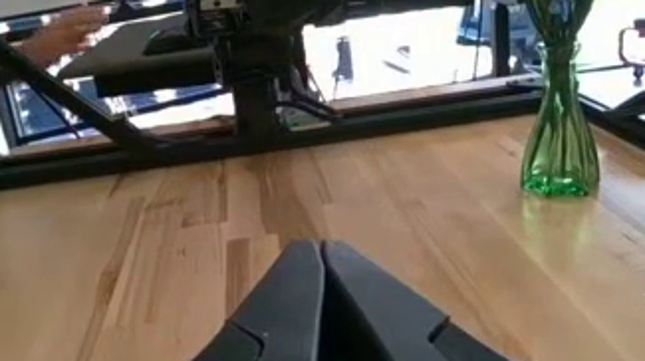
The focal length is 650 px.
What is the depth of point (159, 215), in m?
0.625
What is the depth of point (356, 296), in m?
0.082
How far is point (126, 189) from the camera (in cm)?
71.0
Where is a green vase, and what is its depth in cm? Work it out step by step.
Position in the image: (558, 165)
Opposite edges: (560, 46), (560, 195)
Apparent span = 195 - 46 = 149 px
Real span ≈ 12.7 cm
Distance = focal length × real span / apparent span = 650 × 12.7 / 149 = 55.4 cm
